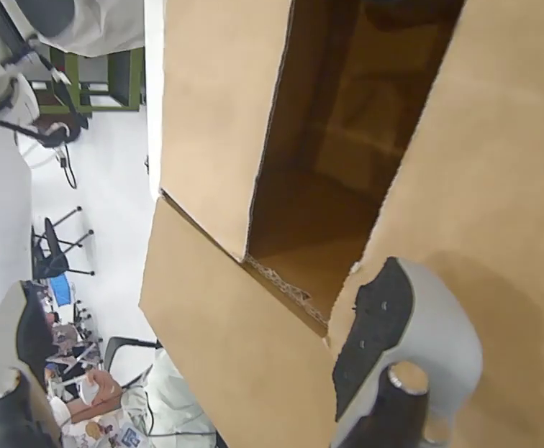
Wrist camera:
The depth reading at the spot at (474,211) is 0.111m.
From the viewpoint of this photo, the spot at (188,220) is 0.237m away.
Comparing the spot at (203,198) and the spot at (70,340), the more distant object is the spot at (70,340).
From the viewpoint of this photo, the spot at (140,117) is 2.054m away.
